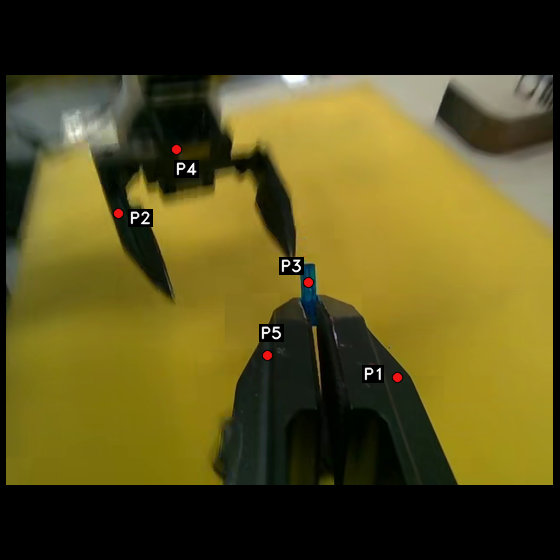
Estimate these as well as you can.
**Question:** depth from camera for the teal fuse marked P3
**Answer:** The camera is separated from the teal fuse marked P3 by 9.8 centimeters.

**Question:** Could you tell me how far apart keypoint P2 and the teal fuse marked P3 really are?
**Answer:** In the real scene, keypoint P2 and the teal fuse marked P3 are separated by 12.7 centimeters, point to point.

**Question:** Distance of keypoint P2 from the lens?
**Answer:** The range from the camera to keypoint P2 is 17.6 centimeters.

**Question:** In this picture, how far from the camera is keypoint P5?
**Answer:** In this image, the depth of keypoint P5 is roughly 6.7 centimeters.

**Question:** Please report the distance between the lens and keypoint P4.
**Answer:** In camera coordinates, keypoint P4 has a depth of 18.4 centimeters.

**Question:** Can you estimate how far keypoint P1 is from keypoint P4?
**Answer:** Taking depth into account, keypoint P4 and keypoint P1 are 16.9 centimeters apart.

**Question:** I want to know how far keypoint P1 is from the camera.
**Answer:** The z-distance from the camera to keypoint P1 is 6.5 centimeters.

